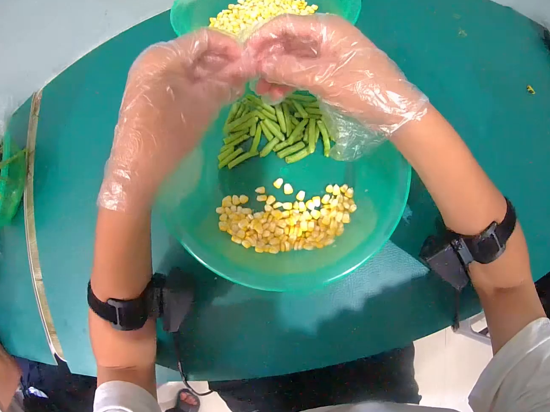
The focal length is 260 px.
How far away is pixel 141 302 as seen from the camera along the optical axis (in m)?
0.20

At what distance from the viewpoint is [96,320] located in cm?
18.8

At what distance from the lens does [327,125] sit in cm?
20.7

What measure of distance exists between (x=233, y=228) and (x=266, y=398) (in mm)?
322

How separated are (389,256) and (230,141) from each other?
0.23m

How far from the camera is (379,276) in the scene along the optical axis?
0.28 metres

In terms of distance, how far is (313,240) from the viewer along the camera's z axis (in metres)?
0.27

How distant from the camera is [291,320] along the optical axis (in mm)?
277

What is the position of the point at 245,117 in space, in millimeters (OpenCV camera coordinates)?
(-33, -104, 293)

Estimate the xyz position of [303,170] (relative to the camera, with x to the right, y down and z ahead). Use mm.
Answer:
(32, -40, 293)

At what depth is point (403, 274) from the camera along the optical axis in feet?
0.91

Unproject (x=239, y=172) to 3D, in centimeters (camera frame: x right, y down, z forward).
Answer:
(-4.0, -3.9, 29.6)

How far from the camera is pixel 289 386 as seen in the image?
14.16 inches

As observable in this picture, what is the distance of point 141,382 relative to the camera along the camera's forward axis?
213 mm

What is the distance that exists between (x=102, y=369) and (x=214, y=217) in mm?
218
